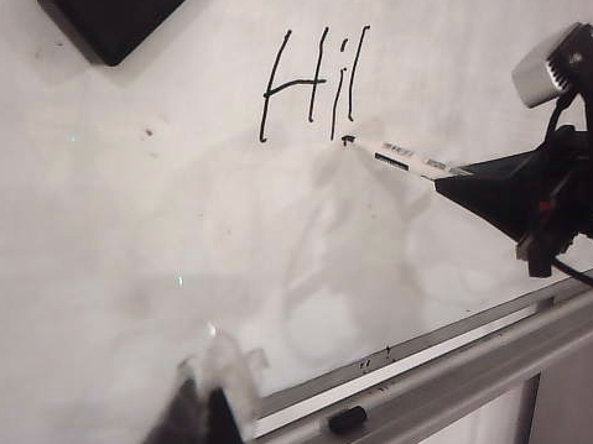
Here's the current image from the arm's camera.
The lateral offset of the whiteboard near (62, 217) from the gripper fingertips is 10.3 cm left.
Along where the gripper points, the separation between its tips and the whiteboard near (62, 217) is 20.7 cm.
I need to move sideways to line up with the marker near (386, 152), and the move is 11.1 cm right.
Moving straight along its axis, the tool tip reaches the level of the marker near (386, 152) after 32.9 cm.
